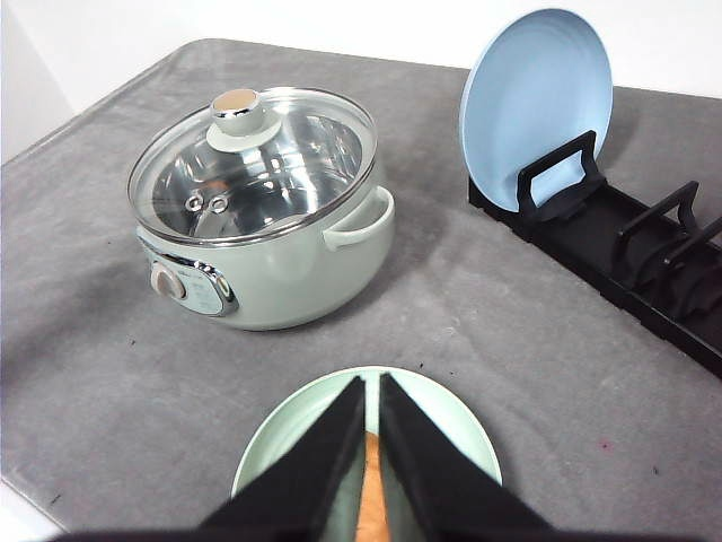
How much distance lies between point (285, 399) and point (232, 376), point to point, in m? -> About 0.061 m
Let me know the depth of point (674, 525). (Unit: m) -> About 0.354 m
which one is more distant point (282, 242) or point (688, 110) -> Point (688, 110)
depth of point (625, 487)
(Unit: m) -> About 0.375 m
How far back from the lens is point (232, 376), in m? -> About 0.486 m
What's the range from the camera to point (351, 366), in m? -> About 0.476 m
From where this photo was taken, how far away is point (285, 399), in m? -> About 0.462 m
